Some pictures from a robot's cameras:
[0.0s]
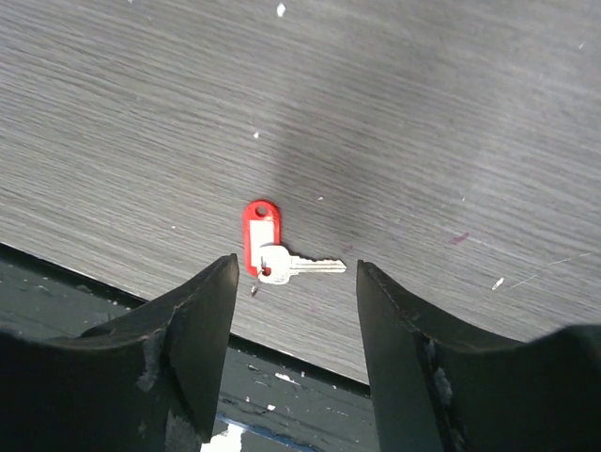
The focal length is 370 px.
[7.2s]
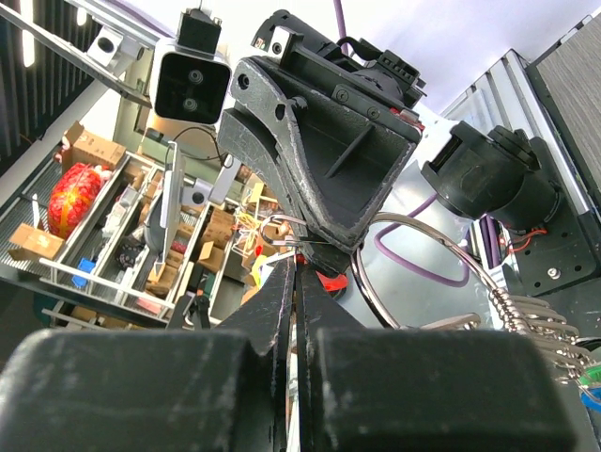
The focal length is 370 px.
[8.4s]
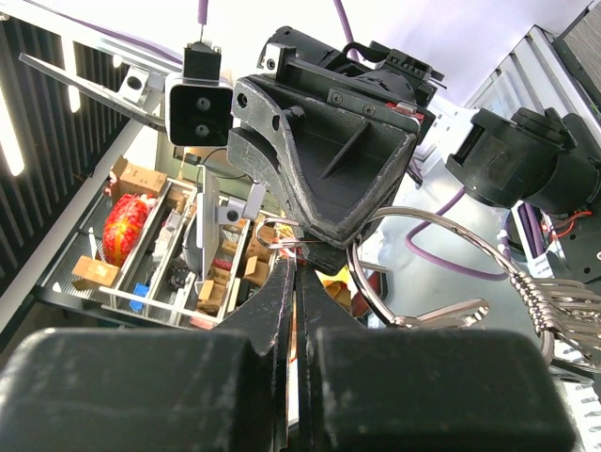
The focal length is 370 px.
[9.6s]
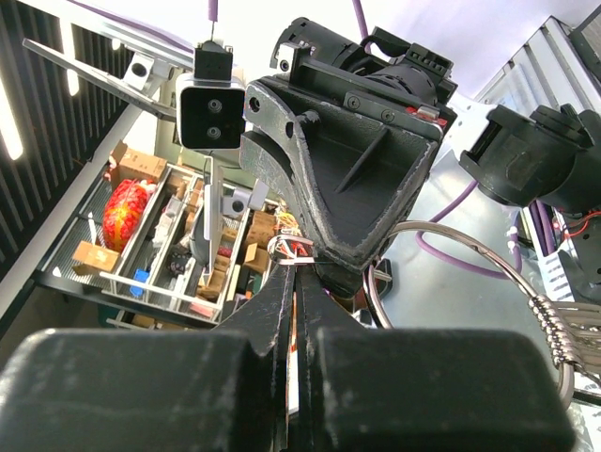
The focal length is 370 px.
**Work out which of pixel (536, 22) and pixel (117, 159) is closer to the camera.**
Pixel (536, 22).

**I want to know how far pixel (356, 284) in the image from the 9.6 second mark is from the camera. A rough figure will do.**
12 centimetres.

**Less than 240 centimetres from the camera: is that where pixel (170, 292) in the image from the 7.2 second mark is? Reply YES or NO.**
NO.

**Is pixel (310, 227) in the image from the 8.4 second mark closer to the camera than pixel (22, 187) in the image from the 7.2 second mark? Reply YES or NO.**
YES.

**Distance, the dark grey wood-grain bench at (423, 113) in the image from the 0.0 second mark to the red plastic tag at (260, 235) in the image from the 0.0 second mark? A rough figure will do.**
11 centimetres.

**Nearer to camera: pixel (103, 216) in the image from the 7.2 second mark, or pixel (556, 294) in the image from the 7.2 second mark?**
Pixel (556, 294) in the image from the 7.2 second mark.

